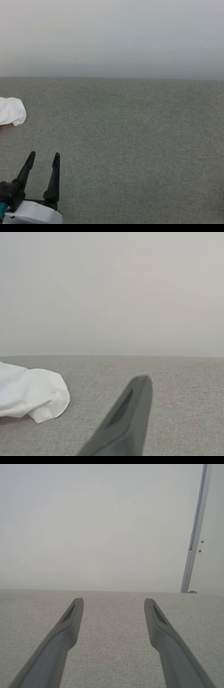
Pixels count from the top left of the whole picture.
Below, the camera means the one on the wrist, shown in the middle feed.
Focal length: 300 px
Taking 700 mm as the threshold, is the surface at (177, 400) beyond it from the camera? no
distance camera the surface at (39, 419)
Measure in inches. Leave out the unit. 14.0
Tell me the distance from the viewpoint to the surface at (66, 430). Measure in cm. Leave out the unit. 33.9
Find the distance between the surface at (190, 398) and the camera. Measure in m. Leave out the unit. 0.352
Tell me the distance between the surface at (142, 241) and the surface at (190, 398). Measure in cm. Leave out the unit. 31.2
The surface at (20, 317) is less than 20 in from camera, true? no
